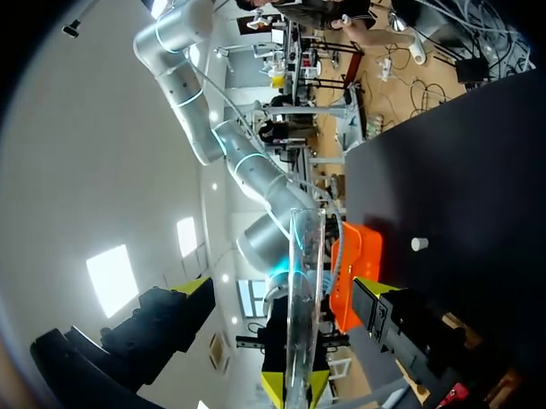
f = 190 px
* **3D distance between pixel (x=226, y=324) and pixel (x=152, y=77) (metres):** 5.26
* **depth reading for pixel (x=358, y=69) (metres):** 1.64
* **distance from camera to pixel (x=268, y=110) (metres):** 2.13
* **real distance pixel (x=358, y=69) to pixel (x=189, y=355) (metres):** 4.75
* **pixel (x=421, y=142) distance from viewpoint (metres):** 0.23
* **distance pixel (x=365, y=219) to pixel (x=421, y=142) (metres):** 0.30
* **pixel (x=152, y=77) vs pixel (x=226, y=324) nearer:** pixel (x=152, y=77)
